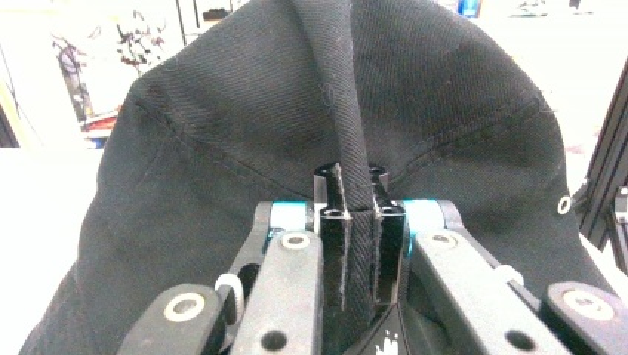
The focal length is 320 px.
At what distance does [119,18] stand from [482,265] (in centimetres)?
328.6

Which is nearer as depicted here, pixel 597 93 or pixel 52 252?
pixel 52 252

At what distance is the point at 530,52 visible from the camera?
2315 millimetres

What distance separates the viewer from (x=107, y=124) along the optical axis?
8.850 feet

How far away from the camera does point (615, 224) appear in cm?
102.8

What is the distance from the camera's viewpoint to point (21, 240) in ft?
1.016

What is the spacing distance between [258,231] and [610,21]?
317.0 cm

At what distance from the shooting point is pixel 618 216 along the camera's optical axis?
1025 mm

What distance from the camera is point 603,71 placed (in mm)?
2321

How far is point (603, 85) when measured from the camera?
7.710 feet

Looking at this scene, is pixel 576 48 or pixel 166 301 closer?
pixel 166 301

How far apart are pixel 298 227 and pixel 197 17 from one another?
3.586 metres

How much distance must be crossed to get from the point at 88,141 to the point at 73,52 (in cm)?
68.4

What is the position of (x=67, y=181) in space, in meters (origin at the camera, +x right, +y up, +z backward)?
(-0.339, -0.006, -0.440)

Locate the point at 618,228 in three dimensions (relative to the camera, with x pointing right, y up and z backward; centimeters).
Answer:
(97.5, -16.5, -102.4)

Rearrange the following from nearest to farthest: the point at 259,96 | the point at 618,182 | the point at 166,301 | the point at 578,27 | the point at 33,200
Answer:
the point at 166,301 < the point at 259,96 < the point at 33,200 < the point at 618,182 < the point at 578,27

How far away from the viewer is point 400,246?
0.281 feet
